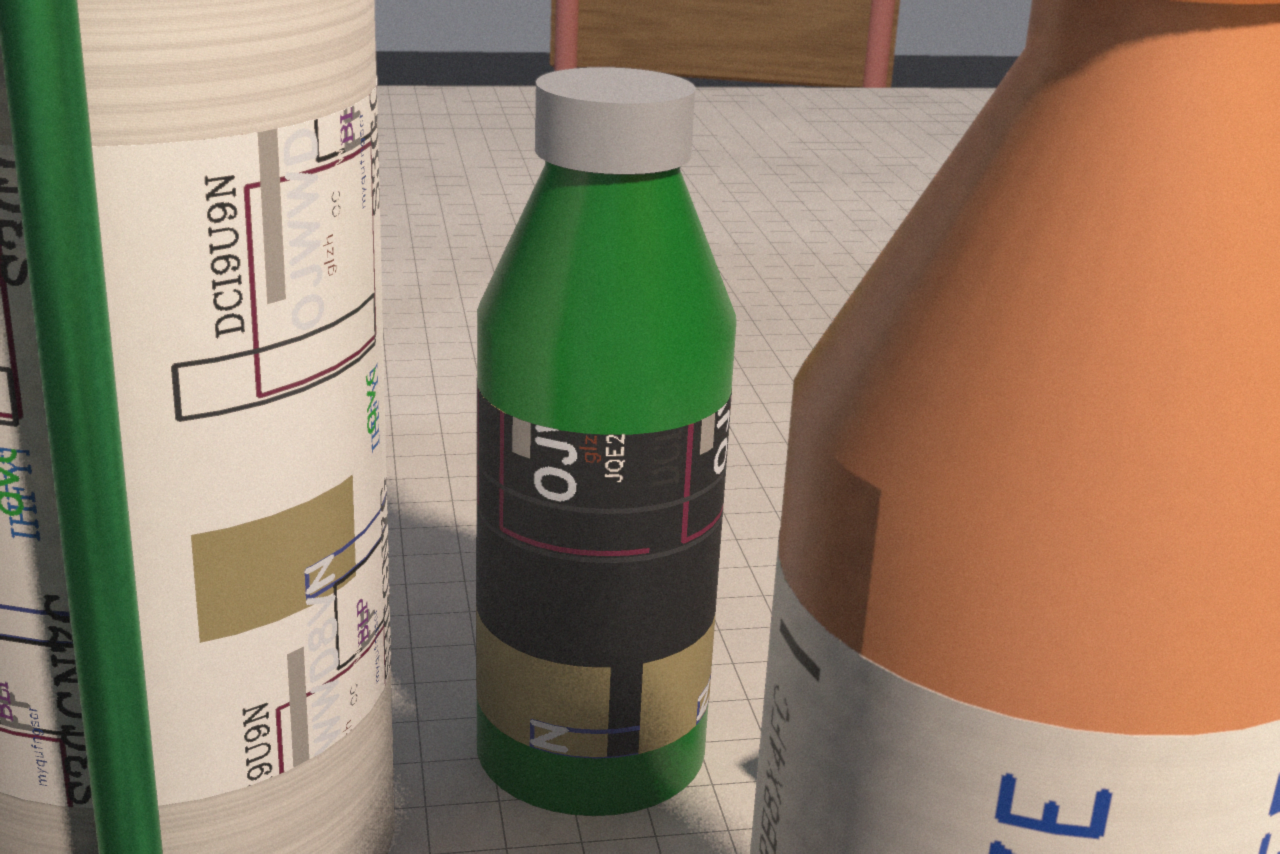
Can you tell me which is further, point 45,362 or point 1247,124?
point 45,362

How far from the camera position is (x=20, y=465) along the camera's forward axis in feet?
0.806

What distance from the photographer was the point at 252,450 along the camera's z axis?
0.256 metres

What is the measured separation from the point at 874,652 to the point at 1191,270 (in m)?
0.051

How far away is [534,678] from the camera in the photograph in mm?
328

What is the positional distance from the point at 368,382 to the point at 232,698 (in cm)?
5.8

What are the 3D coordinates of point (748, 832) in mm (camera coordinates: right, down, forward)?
(23, 85, 337)

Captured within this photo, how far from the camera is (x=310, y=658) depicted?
0.280m

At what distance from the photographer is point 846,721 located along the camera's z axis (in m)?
0.178

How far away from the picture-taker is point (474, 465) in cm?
49.0

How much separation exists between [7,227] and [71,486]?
0.038 meters

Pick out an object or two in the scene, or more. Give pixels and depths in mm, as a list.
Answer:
- bottle (601, 457): 304 mm

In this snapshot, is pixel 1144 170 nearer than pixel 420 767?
Yes

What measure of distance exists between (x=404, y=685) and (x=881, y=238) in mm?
403

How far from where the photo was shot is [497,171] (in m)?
0.790

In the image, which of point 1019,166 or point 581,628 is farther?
point 581,628

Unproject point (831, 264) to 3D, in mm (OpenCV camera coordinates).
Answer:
(82, -69, 681)

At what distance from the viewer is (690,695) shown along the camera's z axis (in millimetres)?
339
